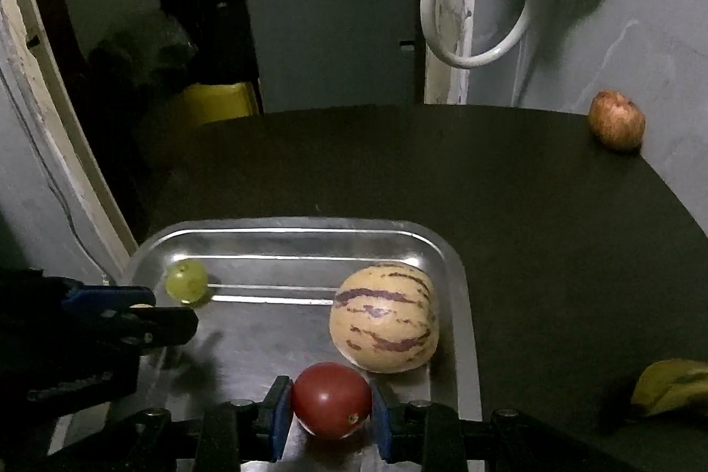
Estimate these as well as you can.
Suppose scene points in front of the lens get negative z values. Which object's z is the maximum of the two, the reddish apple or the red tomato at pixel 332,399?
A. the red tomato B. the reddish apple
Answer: A. the red tomato
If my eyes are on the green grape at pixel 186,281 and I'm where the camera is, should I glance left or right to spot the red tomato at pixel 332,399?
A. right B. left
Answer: A. right
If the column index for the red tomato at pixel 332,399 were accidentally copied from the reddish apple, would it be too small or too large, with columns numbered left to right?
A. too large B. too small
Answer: A. too large
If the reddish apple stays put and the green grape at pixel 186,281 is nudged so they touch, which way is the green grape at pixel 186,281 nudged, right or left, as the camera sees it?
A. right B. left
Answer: A. right
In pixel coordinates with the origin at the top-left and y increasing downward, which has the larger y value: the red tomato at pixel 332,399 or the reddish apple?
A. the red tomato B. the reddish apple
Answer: A. the red tomato
